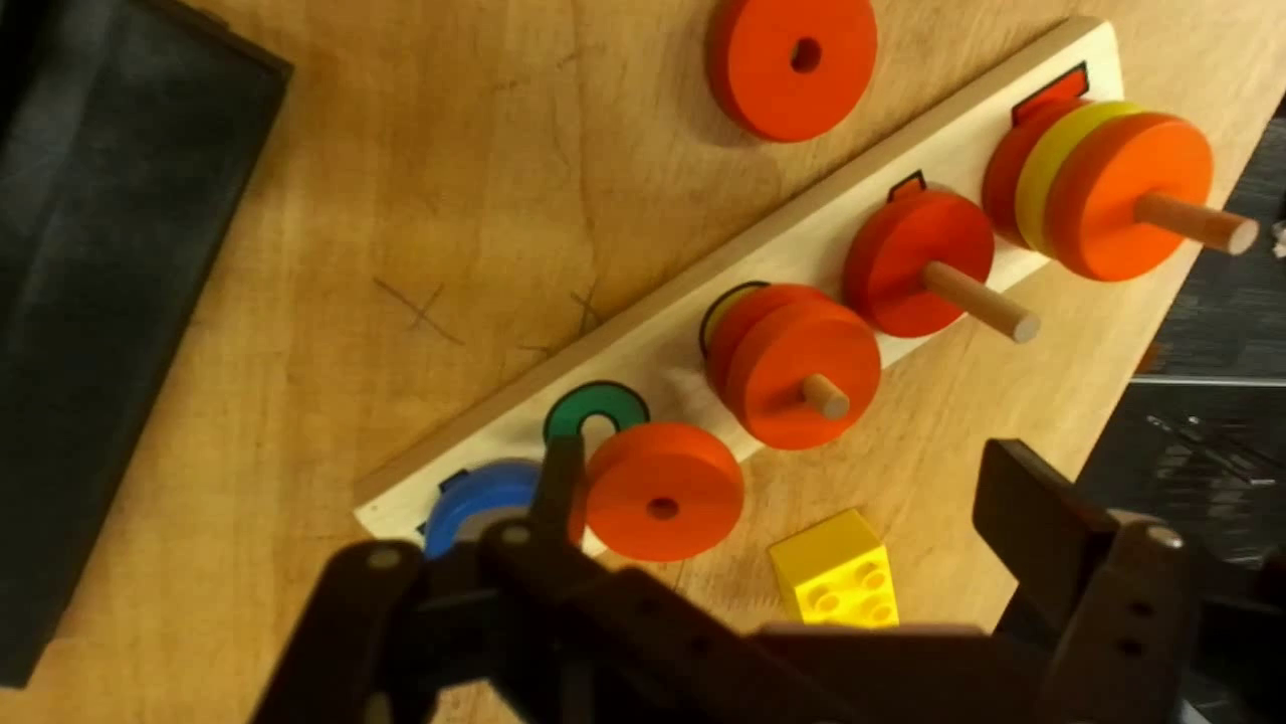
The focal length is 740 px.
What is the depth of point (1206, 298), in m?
1.321
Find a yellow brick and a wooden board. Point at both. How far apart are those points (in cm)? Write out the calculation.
Yellow brick: at (832, 559), depth ≈ 22.7 cm
Wooden board: at (640, 353), depth ≈ 17.6 cm
Gap across the image ≈ 8.6 cm
Depth gap = 22.7 - 17.6 = 5.1 cm
Total distance = sqrt(gap across the image^2 + depth gap^2) = sqrt(8.6^2 + 5.1^2) = 10.0 cm
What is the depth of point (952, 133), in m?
0.173
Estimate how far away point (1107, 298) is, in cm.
23.1
